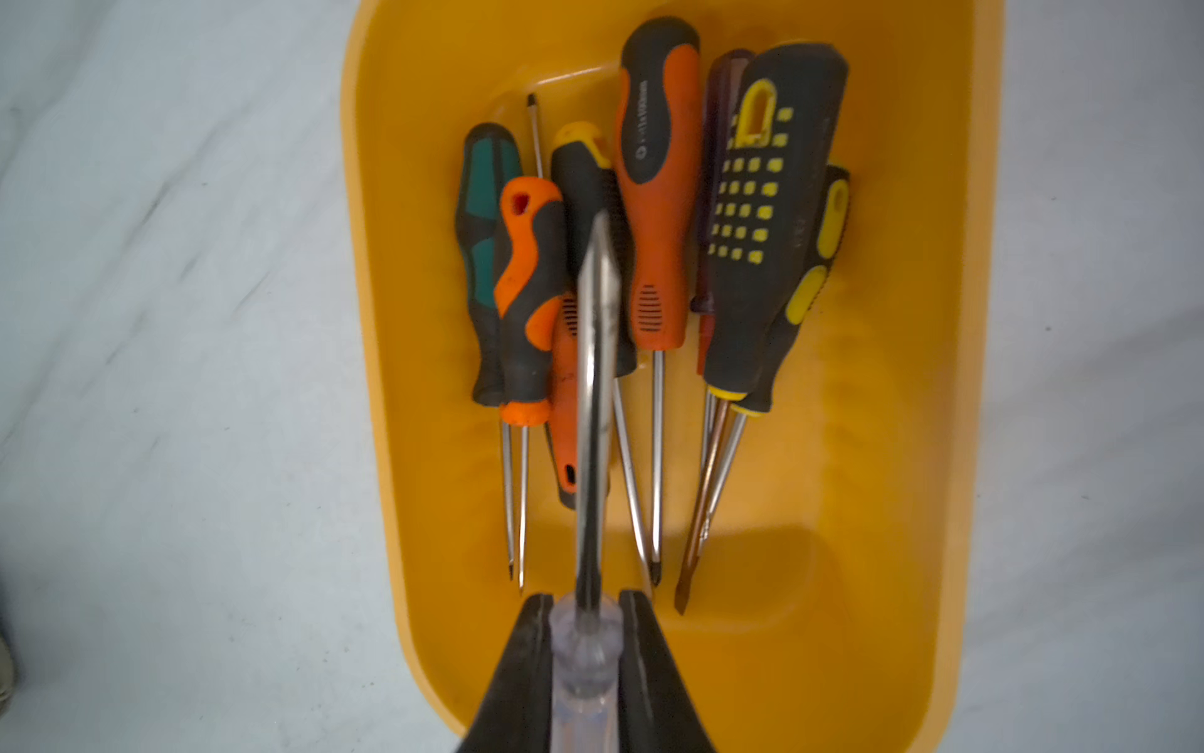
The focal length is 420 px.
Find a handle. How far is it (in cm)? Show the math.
Pixel: (658, 127)
Edges: (618, 183), (696, 184)
Size in the image = √((696 − 618)² + (184 − 183)²) = 78 px
Physical size ≈ 2.7 cm
Distance = focal length × physical size / size in the image = 420 × 2.7 / 78 = 14.5 cm
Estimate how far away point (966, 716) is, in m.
0.167
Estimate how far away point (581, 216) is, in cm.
15.8
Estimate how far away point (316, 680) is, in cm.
27.3
